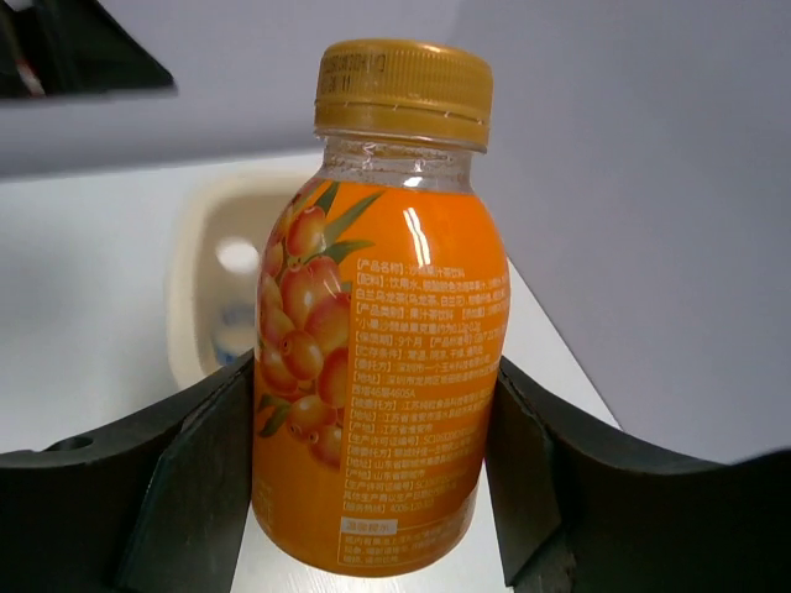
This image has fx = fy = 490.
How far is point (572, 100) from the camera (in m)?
0.615
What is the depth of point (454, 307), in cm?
9.9
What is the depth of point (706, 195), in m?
0.496
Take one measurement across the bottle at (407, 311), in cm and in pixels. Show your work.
Actual size ≈ 5.6 cm
Edge pixels: (258, 293), (505, 323)
Size in the image = √((505 - 258)² + (323 - 293)²) = 249 px
